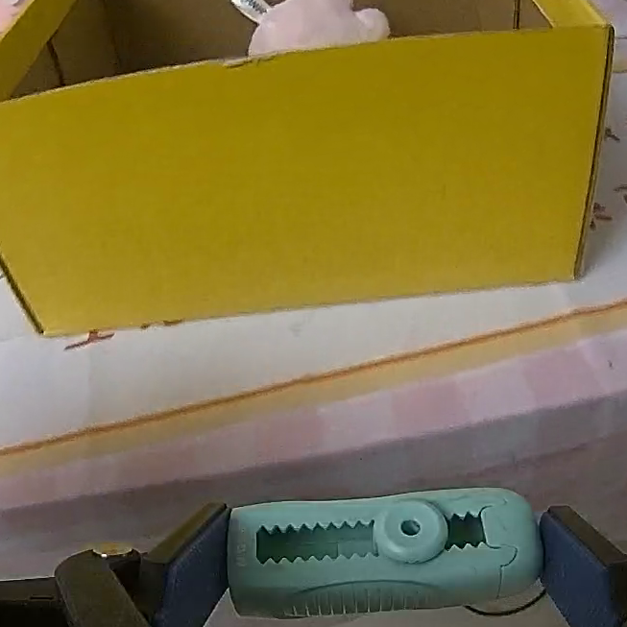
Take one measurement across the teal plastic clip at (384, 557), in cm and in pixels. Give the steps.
Real size ~ 2.1 cm
Edge pixels: (380, 497), (388, 610)
Size in pixels = sqrt((388 - 380)**2 + (610 - 497)**2) = 113 px
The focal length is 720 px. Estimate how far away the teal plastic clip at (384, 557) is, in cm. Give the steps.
Depth = focal length * real size / size in pixels = 720 * 2.1 / 113 = 13.4 cm
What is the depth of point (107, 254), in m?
0.27
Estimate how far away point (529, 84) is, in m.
0.22
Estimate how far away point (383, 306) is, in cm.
29.5
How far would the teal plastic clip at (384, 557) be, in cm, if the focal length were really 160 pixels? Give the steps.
Depth = focal length * real size / size in pixels = 160 * 2.1 / 113 = 3.0 cm
